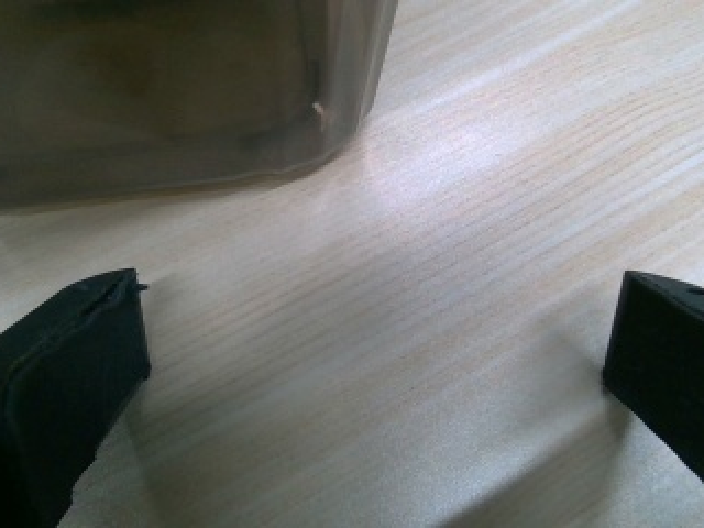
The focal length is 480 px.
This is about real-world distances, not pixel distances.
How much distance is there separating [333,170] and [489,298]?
0.05 meters

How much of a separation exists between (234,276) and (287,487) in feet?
0.15

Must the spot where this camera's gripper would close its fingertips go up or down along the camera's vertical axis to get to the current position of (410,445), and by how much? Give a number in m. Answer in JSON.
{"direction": "down", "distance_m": 0.028}

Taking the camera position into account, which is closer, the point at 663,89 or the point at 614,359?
the point at 614,359

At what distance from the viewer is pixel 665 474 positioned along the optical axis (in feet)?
0.31

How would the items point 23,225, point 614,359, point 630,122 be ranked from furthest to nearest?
point 630,122
point 23,225
point 614,359

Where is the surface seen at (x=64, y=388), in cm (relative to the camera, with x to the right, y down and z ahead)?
(-3.9, 1.7, 6.3)

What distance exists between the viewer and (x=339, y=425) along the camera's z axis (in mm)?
94

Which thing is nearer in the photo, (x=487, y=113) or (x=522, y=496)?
(x=522, y=496)

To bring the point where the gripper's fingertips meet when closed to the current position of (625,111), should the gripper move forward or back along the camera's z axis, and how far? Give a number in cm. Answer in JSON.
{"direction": "forward", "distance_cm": 1.9}

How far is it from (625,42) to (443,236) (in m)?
0.09

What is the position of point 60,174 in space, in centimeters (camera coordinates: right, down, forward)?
(-7.4, -2.2, 11.7)

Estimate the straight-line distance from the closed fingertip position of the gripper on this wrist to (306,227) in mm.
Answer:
22

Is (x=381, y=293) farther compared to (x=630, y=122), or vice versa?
(x=630, y=122)

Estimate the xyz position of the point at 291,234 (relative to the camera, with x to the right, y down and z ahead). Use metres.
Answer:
(-0.014, -0.007, 0.112)

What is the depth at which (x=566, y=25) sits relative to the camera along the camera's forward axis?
0.483 ft

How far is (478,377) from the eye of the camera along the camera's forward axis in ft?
0.33

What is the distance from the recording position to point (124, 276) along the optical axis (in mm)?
82

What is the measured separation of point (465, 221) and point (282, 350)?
5.3 cm

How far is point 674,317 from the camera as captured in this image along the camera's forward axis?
74 mm

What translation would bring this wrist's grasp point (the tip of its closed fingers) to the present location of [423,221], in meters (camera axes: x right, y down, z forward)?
(0.012, -0.018, 0.001)

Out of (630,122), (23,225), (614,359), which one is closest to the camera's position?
(614,359)

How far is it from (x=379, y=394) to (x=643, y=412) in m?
0.05

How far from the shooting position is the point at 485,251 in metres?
0.11

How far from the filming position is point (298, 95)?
0.13 meters

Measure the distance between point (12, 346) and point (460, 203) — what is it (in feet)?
0.31

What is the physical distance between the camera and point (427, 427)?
95 mm
